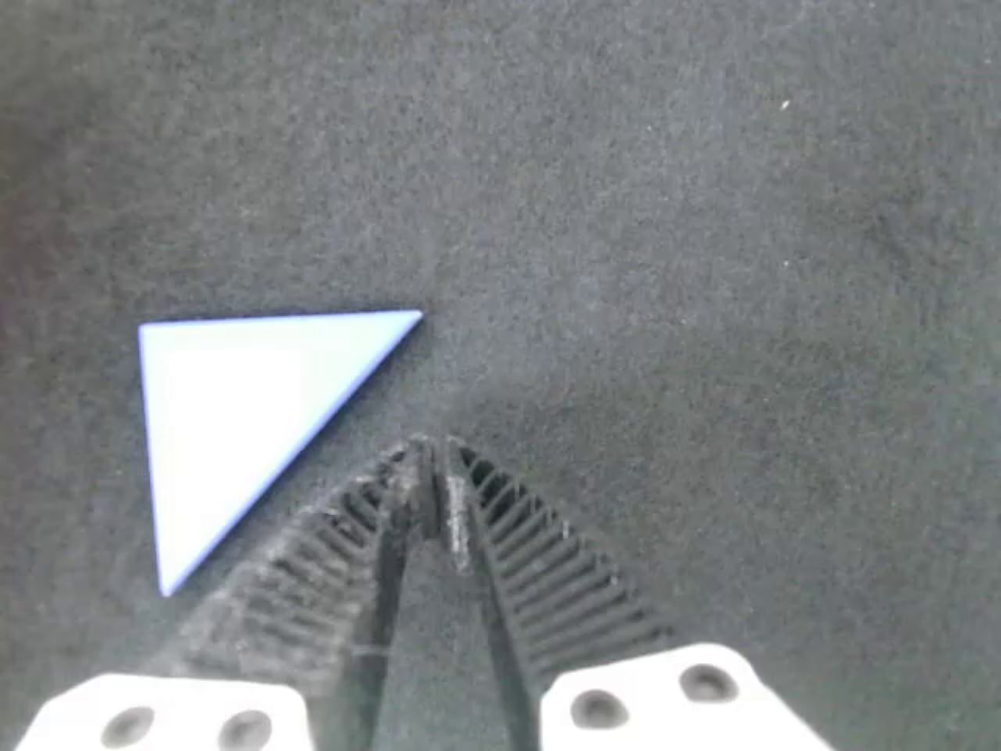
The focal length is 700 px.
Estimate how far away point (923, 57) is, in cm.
15.0
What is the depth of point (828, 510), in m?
0.15
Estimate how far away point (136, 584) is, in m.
0.13
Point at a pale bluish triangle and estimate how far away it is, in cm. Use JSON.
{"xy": [241, 391], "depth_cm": 12.8}
